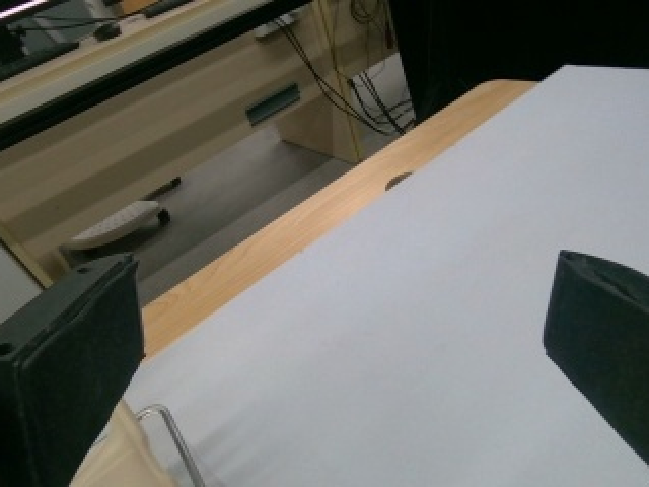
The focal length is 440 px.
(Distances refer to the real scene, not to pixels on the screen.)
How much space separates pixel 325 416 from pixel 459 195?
0.23 m

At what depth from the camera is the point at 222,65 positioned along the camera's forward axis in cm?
133.5

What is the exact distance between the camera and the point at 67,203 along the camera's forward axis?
1.22 m

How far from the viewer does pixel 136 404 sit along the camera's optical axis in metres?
0.30

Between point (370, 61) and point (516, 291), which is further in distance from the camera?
point (370, 61)

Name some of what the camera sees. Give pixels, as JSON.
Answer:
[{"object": "metal wire", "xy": [173, 435]}, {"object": "case", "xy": [116, 461]}]

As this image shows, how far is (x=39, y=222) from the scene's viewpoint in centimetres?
119.1

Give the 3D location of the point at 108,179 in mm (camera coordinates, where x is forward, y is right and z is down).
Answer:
(1269, -644, -191)

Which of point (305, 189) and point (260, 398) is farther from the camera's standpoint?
point (305, 189)

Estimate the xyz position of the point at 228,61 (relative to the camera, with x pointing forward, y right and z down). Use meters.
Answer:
(1.342, -0.299, -0.563)

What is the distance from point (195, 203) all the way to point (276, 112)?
62.0cm

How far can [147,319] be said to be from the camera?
15.93 inches

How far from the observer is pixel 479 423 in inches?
9.24

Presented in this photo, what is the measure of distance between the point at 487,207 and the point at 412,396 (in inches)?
7.21

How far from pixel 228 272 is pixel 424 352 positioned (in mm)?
220

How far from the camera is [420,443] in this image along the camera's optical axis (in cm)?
23.4

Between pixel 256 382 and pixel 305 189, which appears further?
pixel 305 189

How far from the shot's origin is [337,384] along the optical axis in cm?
27.5
